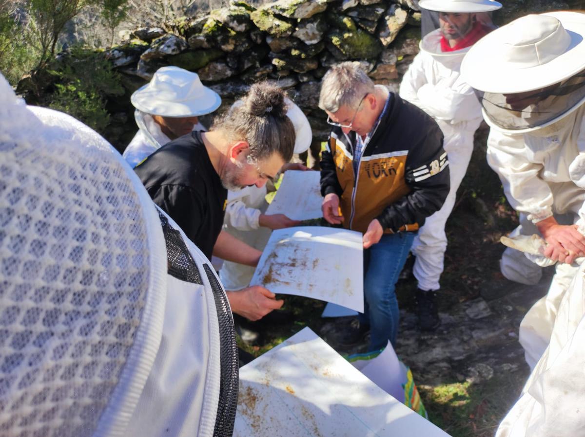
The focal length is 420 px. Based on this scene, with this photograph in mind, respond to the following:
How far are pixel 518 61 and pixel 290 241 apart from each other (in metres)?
1.62

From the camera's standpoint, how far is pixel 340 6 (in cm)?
459

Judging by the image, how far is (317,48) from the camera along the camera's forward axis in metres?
4.80

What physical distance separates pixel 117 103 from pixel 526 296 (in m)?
5.14

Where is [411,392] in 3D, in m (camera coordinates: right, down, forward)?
(0.66, 0.97, 2.35)

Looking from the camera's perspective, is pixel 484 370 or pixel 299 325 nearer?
pixel 484 370

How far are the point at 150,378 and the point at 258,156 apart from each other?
155cm

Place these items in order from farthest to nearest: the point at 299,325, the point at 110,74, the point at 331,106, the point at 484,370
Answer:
1. the point at 110,74
2. the point at 299,325
3. the point at 484,370
4. the point at 331,106

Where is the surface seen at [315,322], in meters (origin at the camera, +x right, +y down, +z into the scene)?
(0.22, 0.97, 3.94)

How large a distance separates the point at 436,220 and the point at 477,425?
1541mm

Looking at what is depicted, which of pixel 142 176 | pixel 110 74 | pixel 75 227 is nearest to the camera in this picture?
pixel 75 227

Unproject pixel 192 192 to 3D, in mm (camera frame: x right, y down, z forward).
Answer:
(-479, -125, 2021)

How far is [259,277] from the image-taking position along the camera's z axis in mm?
2258

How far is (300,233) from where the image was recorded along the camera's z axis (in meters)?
2.57

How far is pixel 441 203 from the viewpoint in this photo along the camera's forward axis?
276 centimetres

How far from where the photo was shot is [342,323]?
153 inches

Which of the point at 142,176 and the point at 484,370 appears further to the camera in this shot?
the point at 484,370

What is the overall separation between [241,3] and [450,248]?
12.3ft

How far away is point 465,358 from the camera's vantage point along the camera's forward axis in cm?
334

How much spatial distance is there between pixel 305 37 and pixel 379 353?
3.61 metres

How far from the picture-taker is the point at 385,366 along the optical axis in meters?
2.33

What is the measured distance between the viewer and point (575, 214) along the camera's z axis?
2748 mm

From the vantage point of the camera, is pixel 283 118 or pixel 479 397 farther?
pixel 479 397
